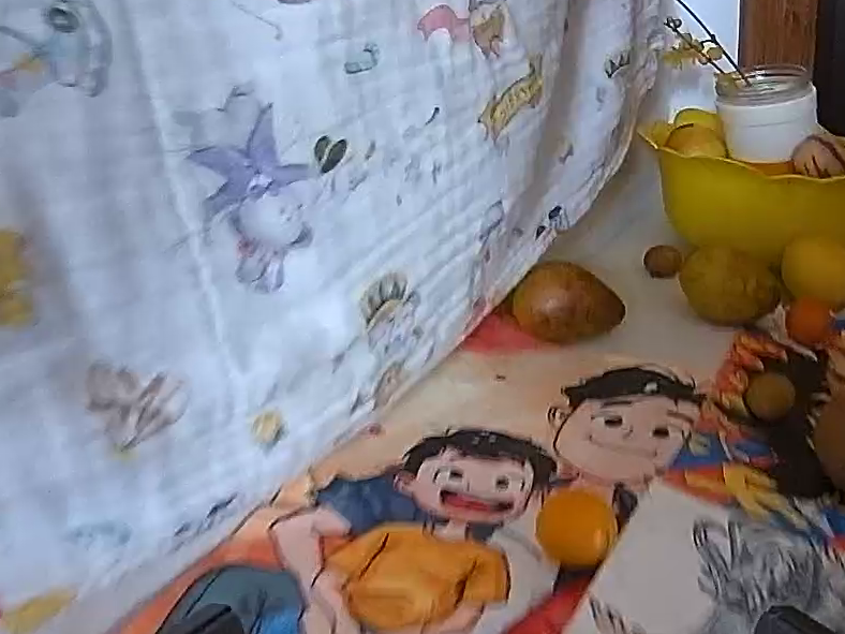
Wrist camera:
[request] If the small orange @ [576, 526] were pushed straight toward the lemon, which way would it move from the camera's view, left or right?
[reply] right
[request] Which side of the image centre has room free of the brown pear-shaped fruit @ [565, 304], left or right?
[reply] left
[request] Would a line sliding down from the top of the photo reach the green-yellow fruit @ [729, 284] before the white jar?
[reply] no
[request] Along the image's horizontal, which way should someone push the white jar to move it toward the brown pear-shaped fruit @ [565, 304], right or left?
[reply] left
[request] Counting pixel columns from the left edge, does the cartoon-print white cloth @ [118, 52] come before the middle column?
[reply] yes
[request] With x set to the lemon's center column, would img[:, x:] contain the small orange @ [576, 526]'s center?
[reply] no
